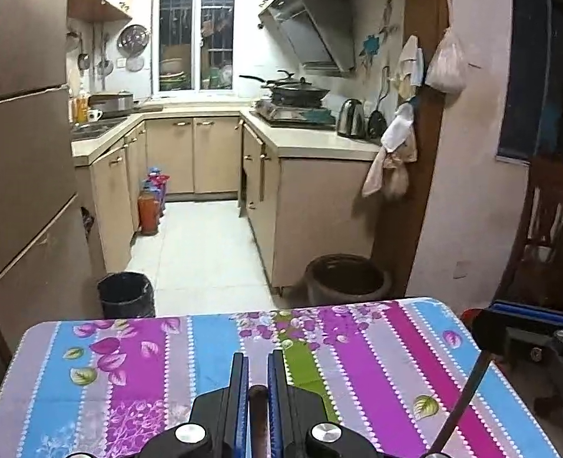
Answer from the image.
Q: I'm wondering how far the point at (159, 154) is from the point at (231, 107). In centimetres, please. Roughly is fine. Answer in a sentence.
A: The vector from the point at (231, 107) to the point at (159, 154) has a length of 70 centimetres.
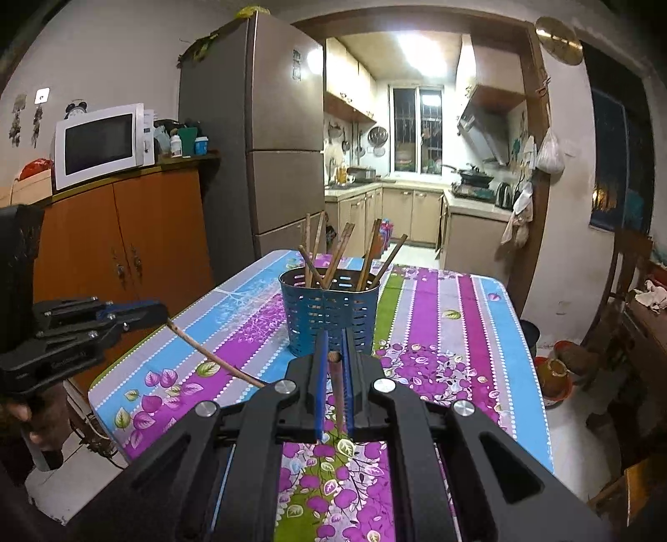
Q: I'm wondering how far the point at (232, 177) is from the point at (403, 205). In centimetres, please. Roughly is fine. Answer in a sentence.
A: The vector from the point at (403, 205) to the point at (232, 177) has a length of 249 centimetres.
